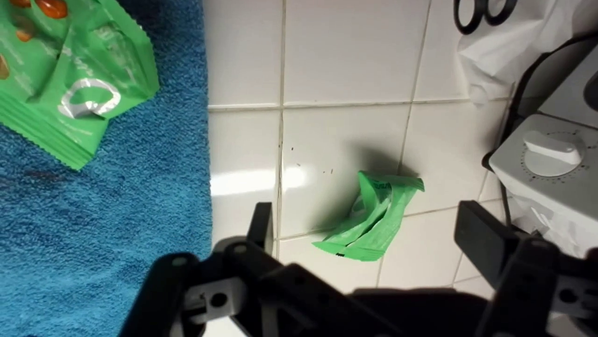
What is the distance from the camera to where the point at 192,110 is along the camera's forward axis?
196 millimetres

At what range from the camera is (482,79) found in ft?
0.93

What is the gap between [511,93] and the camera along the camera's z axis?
30.8 cm

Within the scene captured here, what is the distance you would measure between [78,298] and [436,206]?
0.31 meters

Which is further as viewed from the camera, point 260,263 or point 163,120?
point 163,120

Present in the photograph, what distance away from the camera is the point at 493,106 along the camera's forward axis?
12.09 inches

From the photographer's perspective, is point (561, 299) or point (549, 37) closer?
point (561, 299)

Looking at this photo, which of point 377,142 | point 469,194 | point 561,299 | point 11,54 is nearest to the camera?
point 561,299

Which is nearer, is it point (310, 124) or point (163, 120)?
point (163, 120)

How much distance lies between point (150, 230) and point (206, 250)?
4.0cm

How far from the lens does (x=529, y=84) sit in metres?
0.31

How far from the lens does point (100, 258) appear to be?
224 millimetres

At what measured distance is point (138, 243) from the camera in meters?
0.23

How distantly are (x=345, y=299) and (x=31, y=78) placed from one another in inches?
6.84

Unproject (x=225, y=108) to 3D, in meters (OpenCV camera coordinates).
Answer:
(-0.050, -0.041, 0.226)

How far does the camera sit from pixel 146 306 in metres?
0.09

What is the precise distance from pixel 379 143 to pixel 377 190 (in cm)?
4.2

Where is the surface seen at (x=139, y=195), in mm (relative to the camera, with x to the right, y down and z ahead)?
(-101, 16, 214)

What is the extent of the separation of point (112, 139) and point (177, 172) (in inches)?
1.57

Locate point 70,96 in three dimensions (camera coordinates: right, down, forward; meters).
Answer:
(-0.111, -0.036, 0.166)

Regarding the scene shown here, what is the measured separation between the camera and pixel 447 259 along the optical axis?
1.249 feet

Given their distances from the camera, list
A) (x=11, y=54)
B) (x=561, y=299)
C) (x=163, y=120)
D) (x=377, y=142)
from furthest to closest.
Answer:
1. (x=377, y=142)
2. (x=163, y=120)
3. (x=11, y=54)
4. (x=561, y=299)

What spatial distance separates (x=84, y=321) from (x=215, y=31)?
0.22 meters
